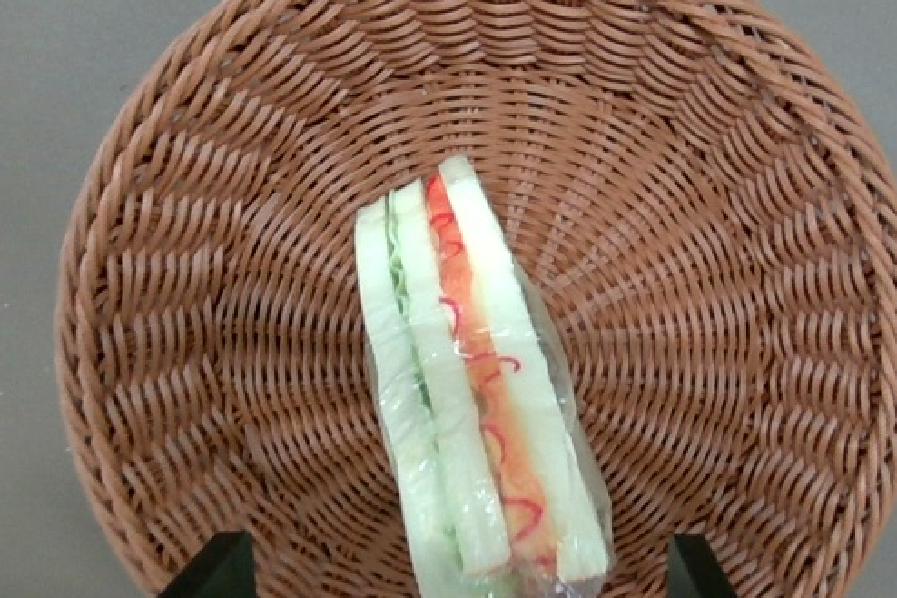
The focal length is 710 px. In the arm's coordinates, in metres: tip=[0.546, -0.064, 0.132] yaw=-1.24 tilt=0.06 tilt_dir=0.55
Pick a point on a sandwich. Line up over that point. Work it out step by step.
Sandwich: at (474, 422)
Where the gripper would land: (469, 530)
Error right in the image ~ 0.000 m
Error up in the image ~ 0.022 m
Image right, in the arm's axes = (cos(yaw), sin(yaw)) = (cos(-1.24), sin(-1.24)) = (0.325, -0.946)
Image up, in the arm's axes = (-sin(yaw), cos(yaw)) = (0.946, 0.325)
Move = error right * image right + error up * image up = 0.000 * (0.325, -0.946) + 0.022 * (0.946, 0.325) = (0.021, 0.007) m
New position = tip + move = (0.546, -0.064) + (0.021, 0.007) = (0.567, -0.057) m
Distance to move = sqrt(0.021**2 + 0.007**2) = 0.022 m
Lined up before the move (within 0.02 m)? 0.022 >= 0.02, so no
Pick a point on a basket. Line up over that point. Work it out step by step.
Basket: at (207, 202)
Where the gripper would land: (469, 530)
Error right in the image ~ -0.103 m
Error up in the image ~ 0.086 m
Image right, in the arm's axes = (cos(yaw), sin(yaw)) = (cos(-1.24), sin(-1.24)) = (0.325, -0.946)
Image up, in the arm's axes = (-sin(yaw), cos(yaw)) = (0.946, 0.325)
Move = error right * image right + error up * image up = -0.103 * (0.325, -0.946) + 0.086 * (0.946, 0.325) = (0.048, 0.125) m
New position = tip + move = (0.546, -0.064) + (0.048, 0.125) = (0.594, 0.061) m
Distance to move = sqrt(0.048**2 + 0.125**2) = 0.134 m
Lined up before the move (within 0.02 m)? 0.134 >= 0.02, so no
